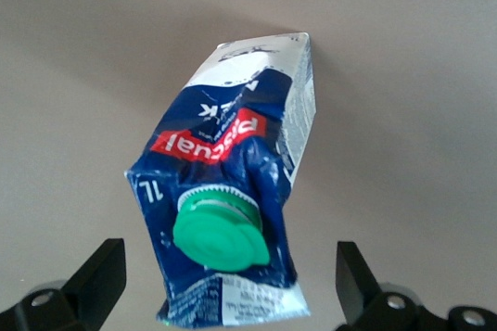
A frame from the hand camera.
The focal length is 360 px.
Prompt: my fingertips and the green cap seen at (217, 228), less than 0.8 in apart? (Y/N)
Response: N.

